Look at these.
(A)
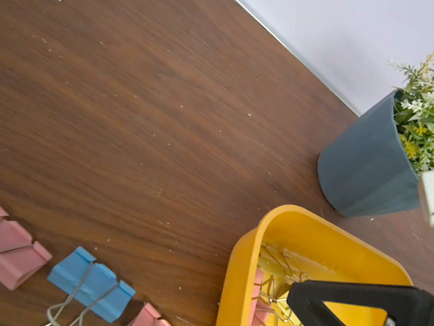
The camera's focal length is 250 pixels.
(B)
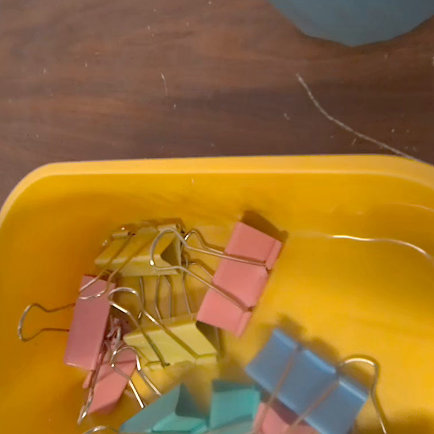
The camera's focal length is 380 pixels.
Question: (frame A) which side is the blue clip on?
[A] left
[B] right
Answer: [A] left

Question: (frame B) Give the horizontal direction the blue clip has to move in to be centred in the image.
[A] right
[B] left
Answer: [B] left

